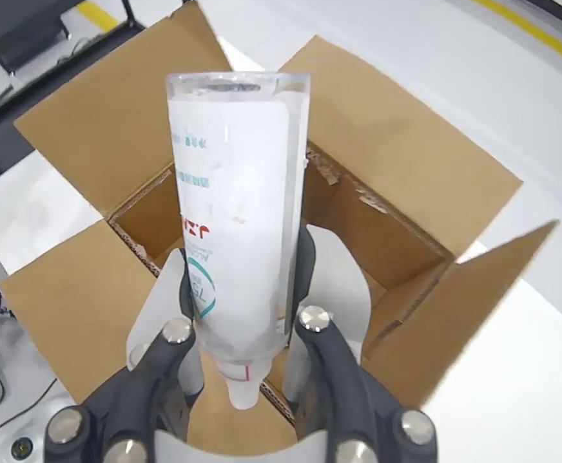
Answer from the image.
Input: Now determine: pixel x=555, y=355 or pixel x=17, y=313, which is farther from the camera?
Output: Pixel x=555, y=355
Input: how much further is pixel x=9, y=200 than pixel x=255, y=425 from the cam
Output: ~22.9 cm
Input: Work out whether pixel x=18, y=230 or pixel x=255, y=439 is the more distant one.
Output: Pixel x=18, y=230
